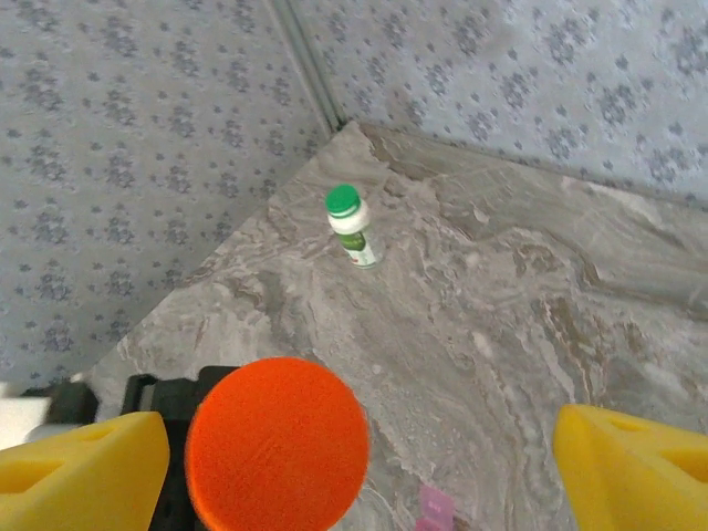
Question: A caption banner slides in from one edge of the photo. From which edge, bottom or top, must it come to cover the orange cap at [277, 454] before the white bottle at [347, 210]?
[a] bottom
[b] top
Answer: [a]

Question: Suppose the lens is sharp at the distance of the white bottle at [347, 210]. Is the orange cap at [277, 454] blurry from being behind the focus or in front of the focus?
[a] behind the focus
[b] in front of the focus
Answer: [b]

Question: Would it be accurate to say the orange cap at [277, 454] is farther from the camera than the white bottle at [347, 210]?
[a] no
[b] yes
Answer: [a]

